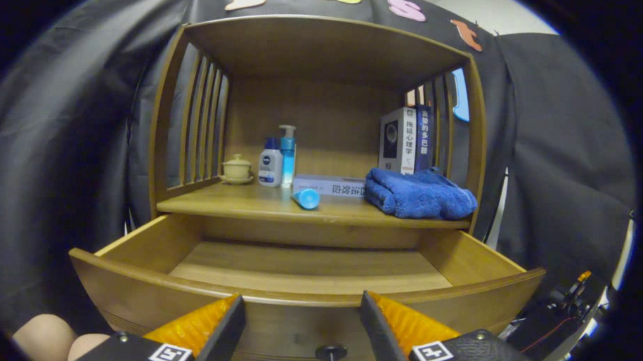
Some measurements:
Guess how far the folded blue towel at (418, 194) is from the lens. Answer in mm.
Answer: It's roughly 332 millimetres from the lens.
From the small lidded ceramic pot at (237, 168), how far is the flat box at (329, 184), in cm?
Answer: Close to 24 centimetres.
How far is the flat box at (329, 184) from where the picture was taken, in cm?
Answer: Roughly 51 centimetres.
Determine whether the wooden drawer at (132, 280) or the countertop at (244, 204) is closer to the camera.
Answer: The wooden drawer.
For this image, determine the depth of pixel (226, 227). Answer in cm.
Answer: Estimated at 44 centimetres.
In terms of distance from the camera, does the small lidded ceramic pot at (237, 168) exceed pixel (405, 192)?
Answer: Yes.
